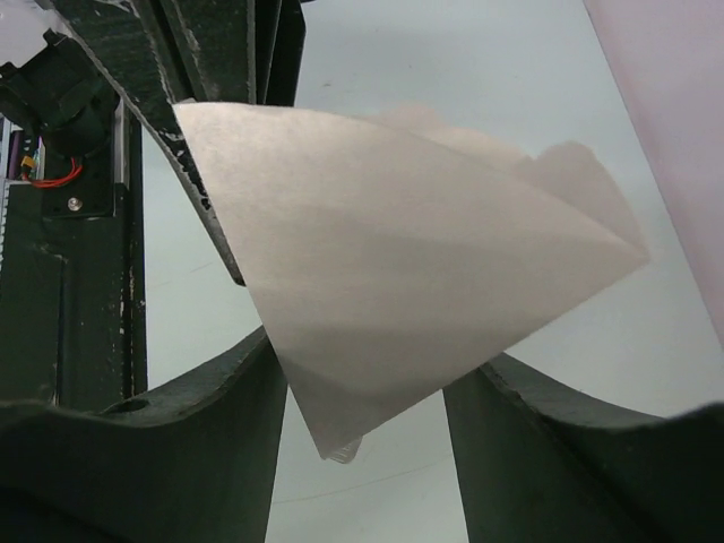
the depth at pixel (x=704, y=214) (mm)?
580 millimeters.

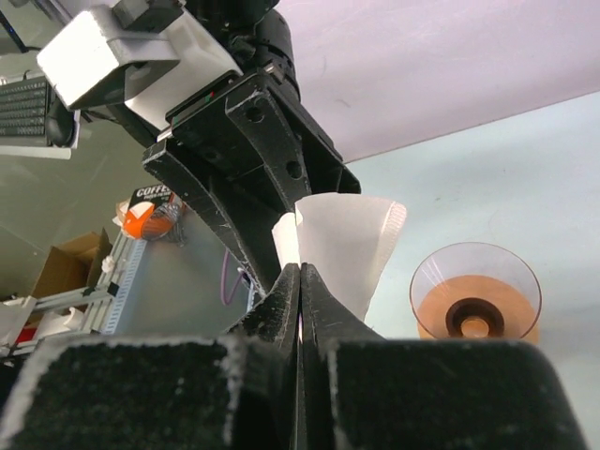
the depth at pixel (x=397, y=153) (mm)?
814 millimeters.

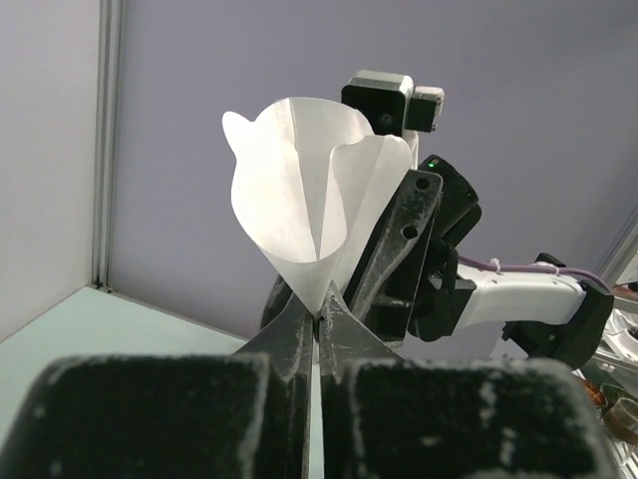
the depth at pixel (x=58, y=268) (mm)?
806 millimeters.

